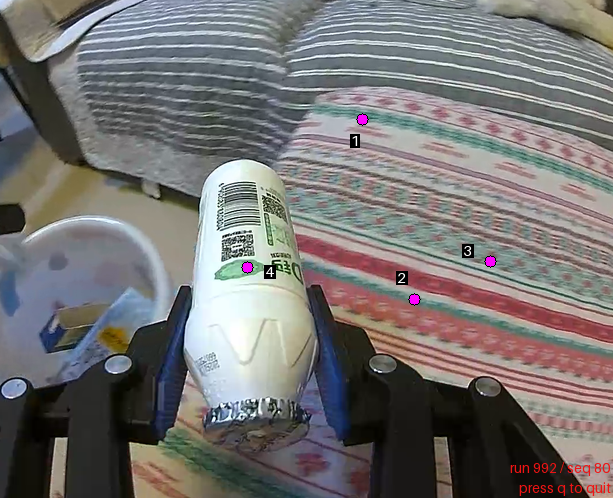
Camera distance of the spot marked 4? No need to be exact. Approximately 10 cm.
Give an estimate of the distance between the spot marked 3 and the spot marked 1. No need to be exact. Approximately 18 cm.
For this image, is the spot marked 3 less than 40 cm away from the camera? Yes.
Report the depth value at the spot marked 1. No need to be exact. Approximately 32 cm.
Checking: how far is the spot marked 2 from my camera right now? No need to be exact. Approximately 21 cm.
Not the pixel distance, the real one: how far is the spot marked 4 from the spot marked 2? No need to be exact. Approximately 14 cm.
